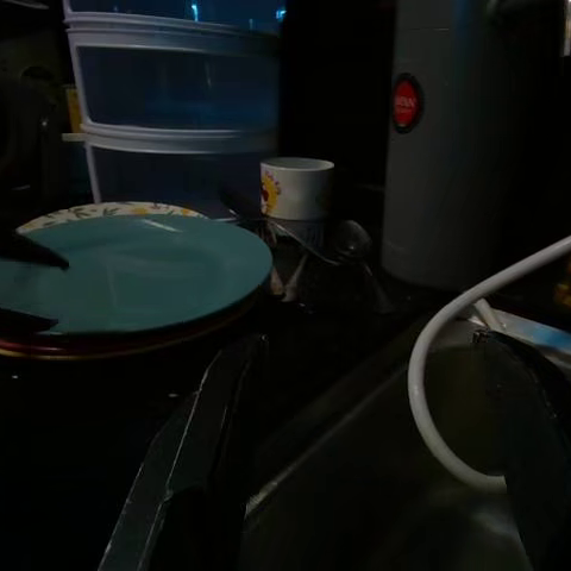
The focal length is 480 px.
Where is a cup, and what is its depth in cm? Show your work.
Pixel: (296, 184)
Endpoints: (262, 188), (331, 188)
Apparent size = 331 − 262 = 69 px
Physical size ≈ 7.7 cm
Distance from the camera = focal length × physical size / apparent size = 480 × 7.7 / 69 = 53.6 cm
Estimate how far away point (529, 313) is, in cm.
42.8
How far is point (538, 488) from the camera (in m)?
0.079
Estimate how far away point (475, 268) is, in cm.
43.1
